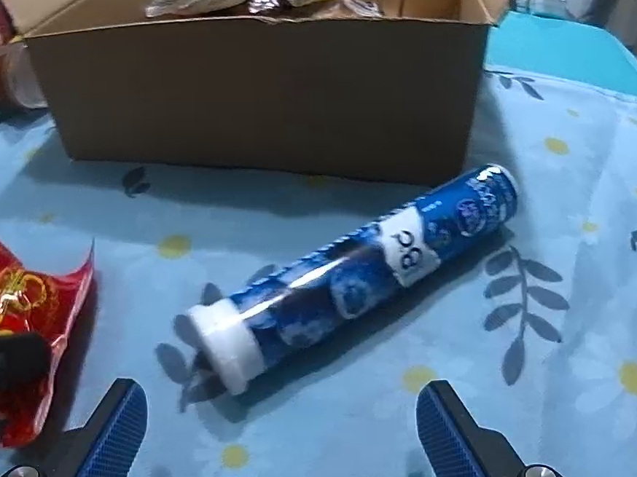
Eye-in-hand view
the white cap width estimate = 1.6 centimeters
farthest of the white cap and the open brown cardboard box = the open brown cardboard box
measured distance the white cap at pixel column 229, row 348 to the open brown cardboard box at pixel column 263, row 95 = 11.4 centimeters
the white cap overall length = 2.8 centimeters
